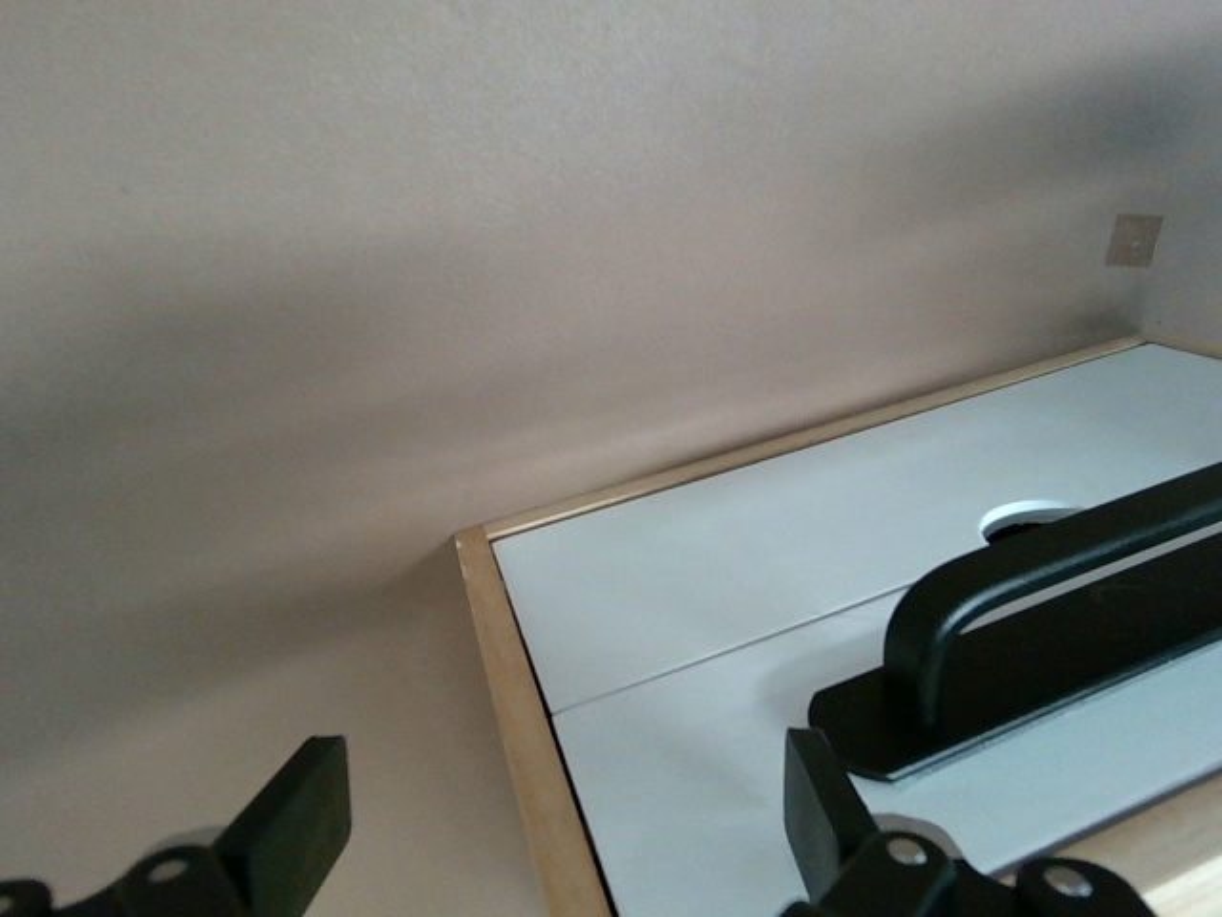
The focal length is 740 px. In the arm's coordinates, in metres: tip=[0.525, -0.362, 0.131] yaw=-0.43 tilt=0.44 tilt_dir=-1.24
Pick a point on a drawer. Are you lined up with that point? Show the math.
Drawer: pixel (804, 631)
Going straight down, the gripper lands at: (478, 497)
Error right in the image ≈ 0.073 m
Error up in the image ≈ -0.003 m
Image right, in the arm's axes = (cos(yaw), sin(yaw)) = (cos(-0.43), sin(-0.43)) = (0.909, -0.417)
Image up, in the arm's axes = (-sin(yaw), cos(yaw)) = (0.417, 0.909)
Move = error right * image right + error up * image up = 0.073 * (0.909, -0.417) + (-0.003) * (0.417, 0.909) = (0.065, -0.033) m
Goal = tip + move = (0.525, -0.362) + (0.065, -0.033) = (0.590, -0.395) m
Distance to move = sqrt(0.065^2 + (-0.033)^2) = 0.073 m
Lined up (within 0.02 m)? 0.073 >= 0.02, so no
